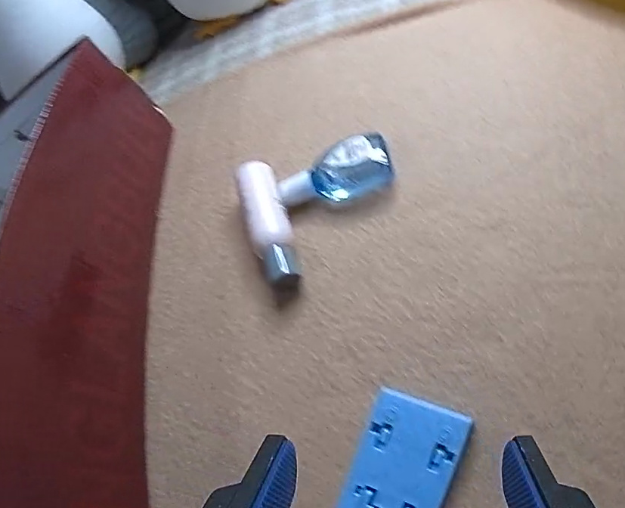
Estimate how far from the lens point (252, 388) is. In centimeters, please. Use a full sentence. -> Point (252, 388) sits 20.4 cm from the camera.
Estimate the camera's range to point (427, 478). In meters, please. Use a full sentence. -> The z-distance from the camera to point (427, 478) is 0.149 m.
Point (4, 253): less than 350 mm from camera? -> yes
